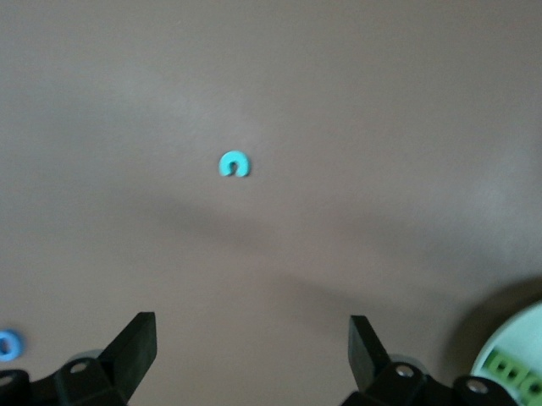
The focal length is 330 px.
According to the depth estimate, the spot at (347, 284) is 29.4 cm from the camera.
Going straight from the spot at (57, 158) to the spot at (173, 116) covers 12.6 cm.
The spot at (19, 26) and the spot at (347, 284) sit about 39.0 cm from each other.
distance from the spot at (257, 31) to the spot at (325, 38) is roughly 6.0 cm
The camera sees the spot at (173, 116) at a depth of 29.9 cm.
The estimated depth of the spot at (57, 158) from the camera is 31.7 cm.
